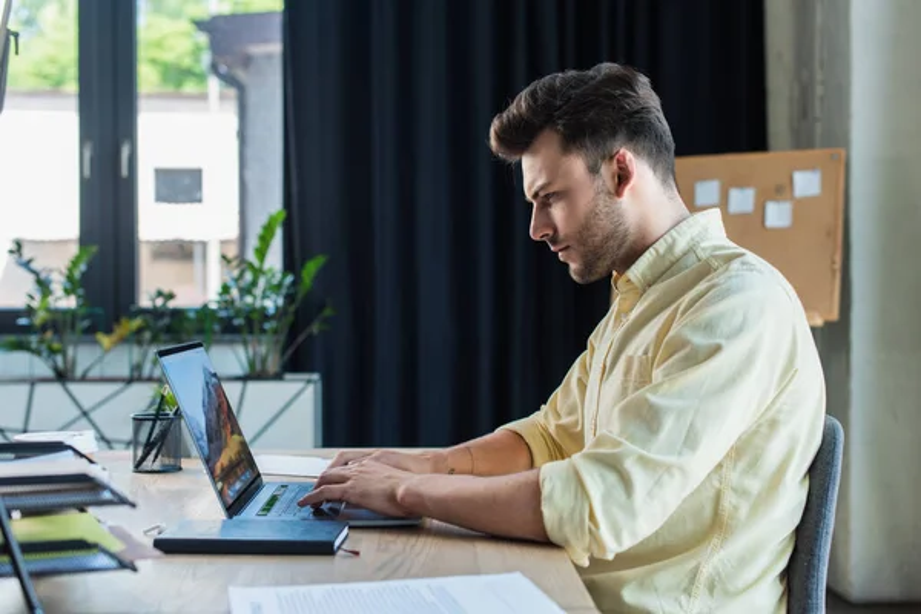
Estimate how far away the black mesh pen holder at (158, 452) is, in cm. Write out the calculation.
Endpoints: (152, 411), (152, 473)
Real size ≈ 10.1 cm
Size in pixels = 473 − 411 = 62 px
Focal length ≈ 1070 px
Distance from the camera = focal length × real size ÷ size in pixels = 1070 × 10.1 ÷ 62 = 174.3 cm
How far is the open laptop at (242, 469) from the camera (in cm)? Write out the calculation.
Endpoints: (161, 348), (380, 526)
Real size ≈ 37.5 cm
Size in pixels = √((380 − 161)² + (526 − 348)²) = 282 px
Distance from the camera = focal length × real size ÷ size in pixels = 1070 × 37.5 ÷ 282 = 142.3 cm
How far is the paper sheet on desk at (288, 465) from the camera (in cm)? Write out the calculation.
Endpoints: (255, 459), (330, 463)
Real size ≈ 12.5 cm
Size in pixels = √((330 − 255)² + (463 − 459)²) = 75 px
Distance from the camera = focal length × real size ÷ size in pixels = 1070 × 12.5 ÷ 75 = 178.3 cm
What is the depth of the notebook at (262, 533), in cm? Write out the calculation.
Endpoints: (154, 537), (346, 537)
Real size ≈ 21.8 cm
Size in pixels = 346 − 154 = 192 px
Distance from the camera = focal length × real size ÷ size in pixels = 1070 × 21.8 ÷ 192 = 121.5 cm
